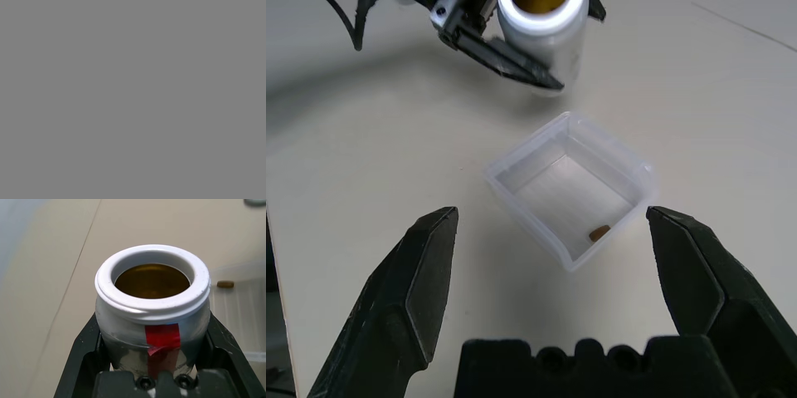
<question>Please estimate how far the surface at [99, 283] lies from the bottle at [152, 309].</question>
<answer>approximately 2.6 cm</answer>
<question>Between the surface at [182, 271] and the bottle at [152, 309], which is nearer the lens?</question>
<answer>the bottle at [152, 309]</answer>
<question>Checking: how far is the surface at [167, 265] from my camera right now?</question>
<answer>approximately 9.1 cm</answer>
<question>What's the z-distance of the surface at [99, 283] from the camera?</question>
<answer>approximately 7.6 cm</answer>
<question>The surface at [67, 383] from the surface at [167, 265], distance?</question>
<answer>approximately 7.0 cm</answer>
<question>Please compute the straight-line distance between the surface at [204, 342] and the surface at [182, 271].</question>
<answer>approximately 3.6 cm</answer>
